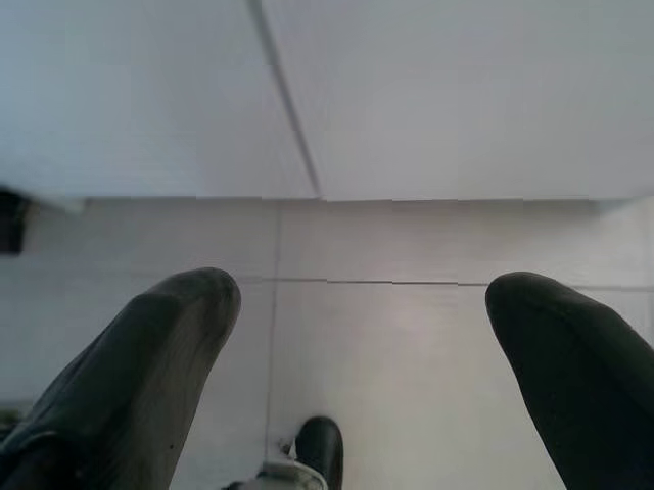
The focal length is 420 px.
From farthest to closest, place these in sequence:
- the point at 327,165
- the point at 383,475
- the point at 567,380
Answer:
the point at 383,475, the point at 327,165, the point at 567,380

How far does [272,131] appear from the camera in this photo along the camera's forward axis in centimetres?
37.5

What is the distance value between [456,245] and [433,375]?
19.8 centimetres

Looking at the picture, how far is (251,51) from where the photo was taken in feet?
0.878

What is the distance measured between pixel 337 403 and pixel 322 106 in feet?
1.481

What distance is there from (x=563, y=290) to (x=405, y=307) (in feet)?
1.769

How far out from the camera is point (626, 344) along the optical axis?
2.58 inches

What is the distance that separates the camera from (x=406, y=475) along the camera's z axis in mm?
588

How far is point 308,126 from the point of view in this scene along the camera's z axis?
1.187 ft

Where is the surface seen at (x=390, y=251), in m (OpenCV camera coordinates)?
(0.096, 0.016, 0.638)

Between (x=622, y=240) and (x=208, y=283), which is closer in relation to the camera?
(x=208, y=283)

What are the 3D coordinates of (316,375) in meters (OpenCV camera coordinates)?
(-0.019, 0.203, 0.623)

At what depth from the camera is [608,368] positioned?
0.065m

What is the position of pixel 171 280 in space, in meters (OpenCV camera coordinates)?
(-0.035, 0.009, 0.090)

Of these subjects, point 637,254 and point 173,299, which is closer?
point 173,299

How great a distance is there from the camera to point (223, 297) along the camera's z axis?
94 mm

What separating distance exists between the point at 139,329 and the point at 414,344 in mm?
587

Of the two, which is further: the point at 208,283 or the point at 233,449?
the point at 233,449

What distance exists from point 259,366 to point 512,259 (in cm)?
42.2

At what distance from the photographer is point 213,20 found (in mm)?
240

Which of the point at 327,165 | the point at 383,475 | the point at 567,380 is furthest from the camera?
the point at 383,475

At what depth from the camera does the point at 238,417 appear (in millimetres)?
614

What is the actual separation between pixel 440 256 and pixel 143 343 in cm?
60.4
